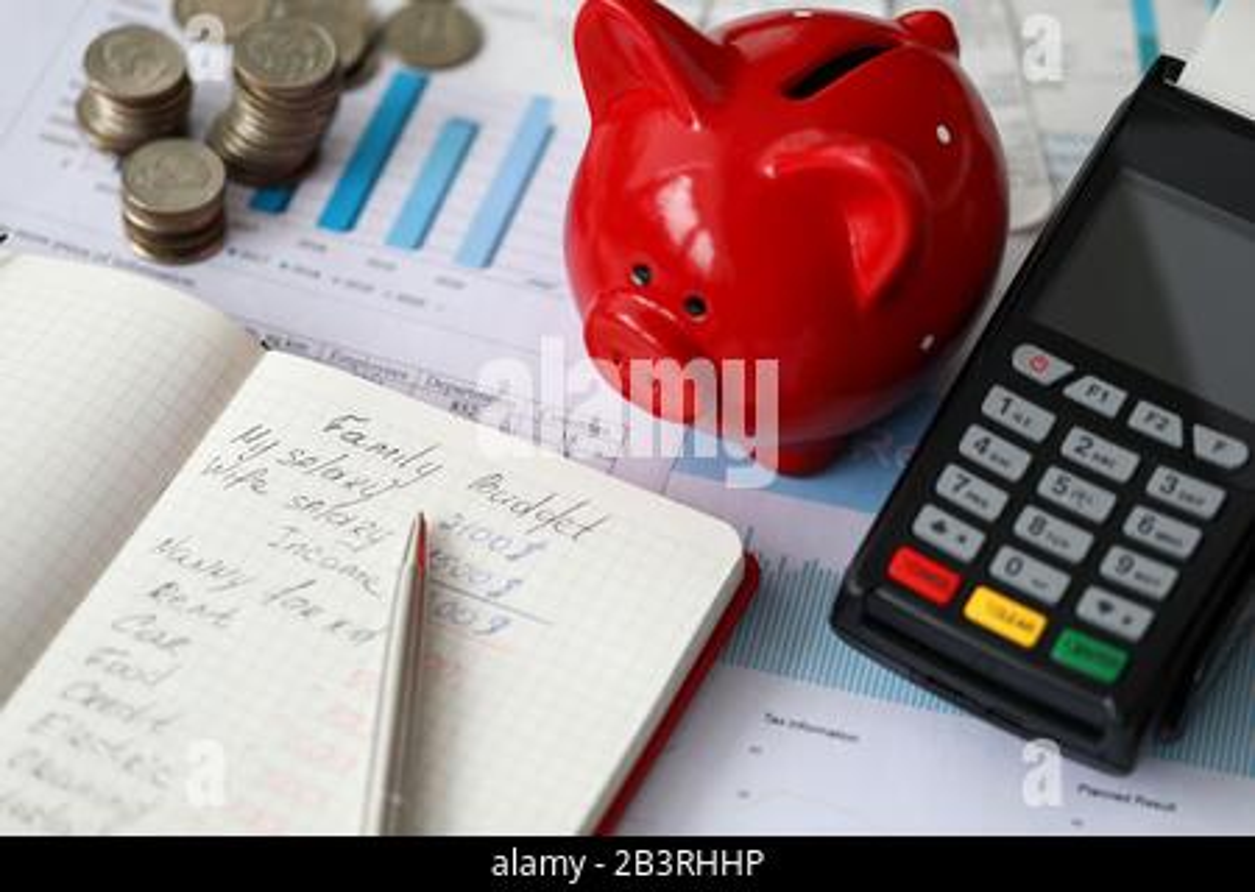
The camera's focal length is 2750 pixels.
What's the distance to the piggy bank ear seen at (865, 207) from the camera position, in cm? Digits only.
54.5
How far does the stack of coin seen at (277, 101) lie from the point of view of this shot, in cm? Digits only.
64.4
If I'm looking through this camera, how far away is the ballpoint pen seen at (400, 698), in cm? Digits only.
54.9
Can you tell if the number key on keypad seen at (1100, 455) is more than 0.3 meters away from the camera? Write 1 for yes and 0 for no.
1
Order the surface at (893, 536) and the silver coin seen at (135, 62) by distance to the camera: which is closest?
surface at (893, 536)
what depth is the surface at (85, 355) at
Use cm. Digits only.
59.2
